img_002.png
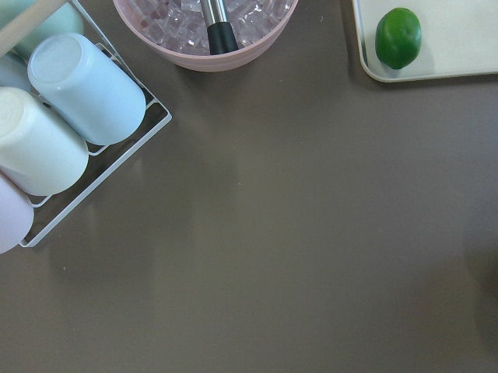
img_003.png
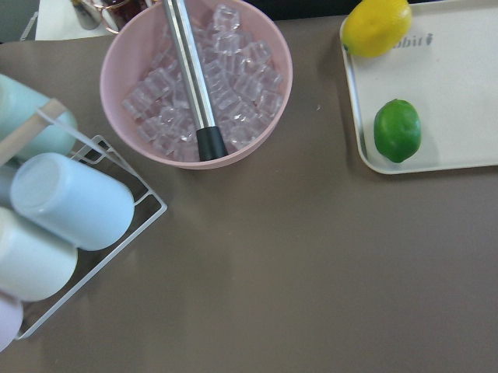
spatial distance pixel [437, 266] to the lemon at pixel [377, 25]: 0.277 meters
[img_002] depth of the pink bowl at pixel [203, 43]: 0.405 meters
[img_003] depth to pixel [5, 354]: 0.415 meters
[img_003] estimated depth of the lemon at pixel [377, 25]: 0.409 meters
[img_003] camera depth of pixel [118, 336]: 0.408 meters
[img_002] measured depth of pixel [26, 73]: 0.347 meters
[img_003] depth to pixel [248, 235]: 0.421 meters
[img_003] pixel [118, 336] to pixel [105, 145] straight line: 0.230 meters
